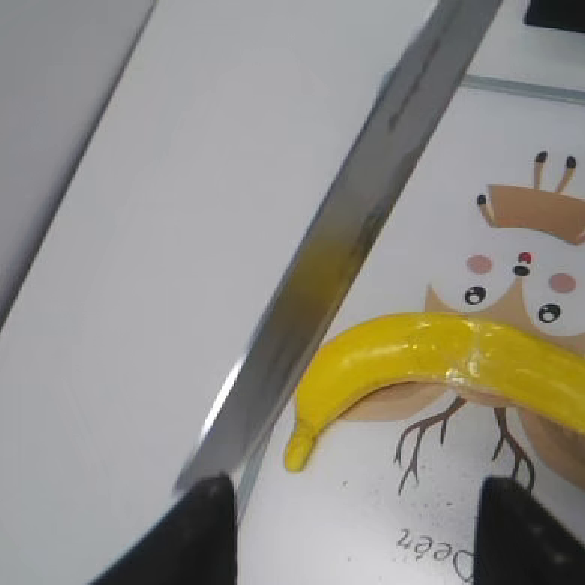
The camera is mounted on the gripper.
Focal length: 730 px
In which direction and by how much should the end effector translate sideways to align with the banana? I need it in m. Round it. Right: 0.06 meters.
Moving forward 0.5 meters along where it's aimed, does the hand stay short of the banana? No.
